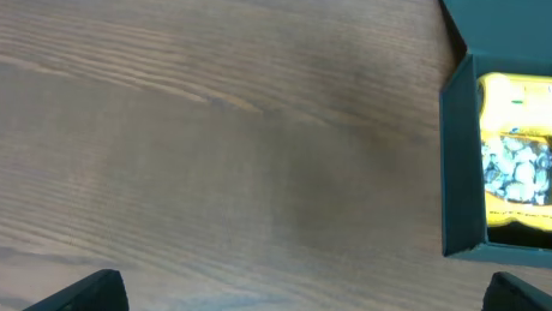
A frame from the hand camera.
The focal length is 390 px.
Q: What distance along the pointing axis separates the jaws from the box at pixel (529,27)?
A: 36.7 cm
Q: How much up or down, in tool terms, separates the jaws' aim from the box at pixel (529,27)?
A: 1.3 cm up
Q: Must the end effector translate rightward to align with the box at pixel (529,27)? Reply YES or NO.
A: YES
